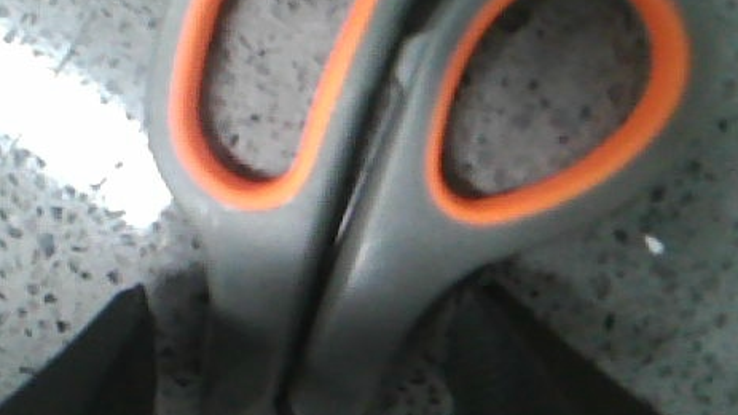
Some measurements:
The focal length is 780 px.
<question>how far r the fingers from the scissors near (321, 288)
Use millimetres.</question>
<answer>The gap is 9 millimetres.</answer>
